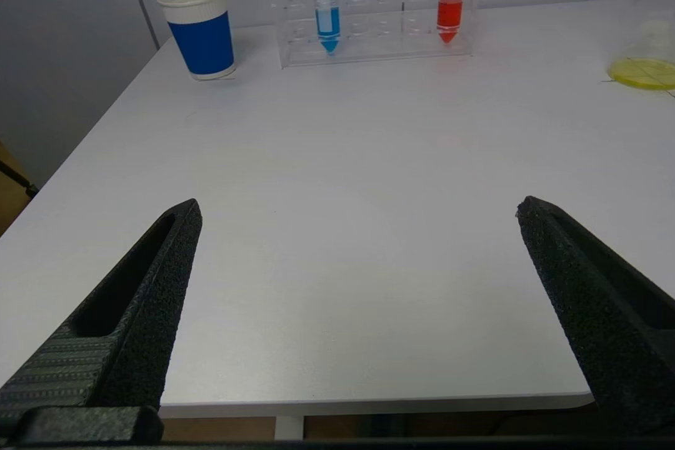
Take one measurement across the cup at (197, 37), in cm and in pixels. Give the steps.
Physical size ≈ 6.4 cm
Opposite edges: (176, 40), (230, 33)
Apparent size = sqrt((230 - 176)^2 + (40 - 33)^2) = 54 px
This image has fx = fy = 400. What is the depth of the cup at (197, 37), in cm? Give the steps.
Depth = focal length * physical size / apparent size = 400 * 6.4 / 54 = 47.4 cm
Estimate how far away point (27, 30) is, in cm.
69.5
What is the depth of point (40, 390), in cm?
6.5
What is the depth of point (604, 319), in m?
0.081
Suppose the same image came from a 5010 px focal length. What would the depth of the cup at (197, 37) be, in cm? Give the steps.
Depth = focal length * physical size / apparent size = 5010 * 6.4 / 54 = 593.8 cm
